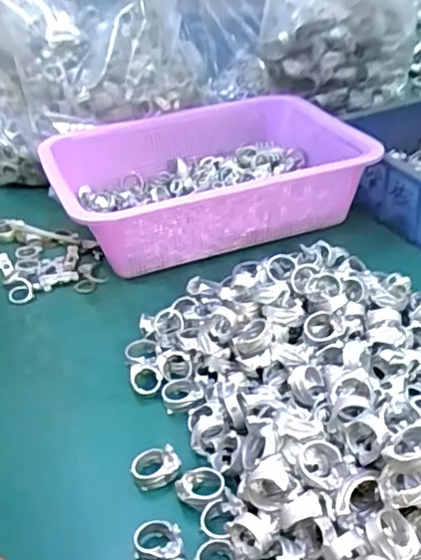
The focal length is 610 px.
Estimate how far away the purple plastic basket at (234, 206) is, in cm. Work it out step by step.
Edge pixels: (68, 217), (377, 141)
True size ≈ 33.4 cm
Apparent size = √((377 − 68)² + (217 − 141)²) = 318 px
Distance from the camera = focal length × true size / apparent size = 610 × 33.4 / 318 = 64.1 cm
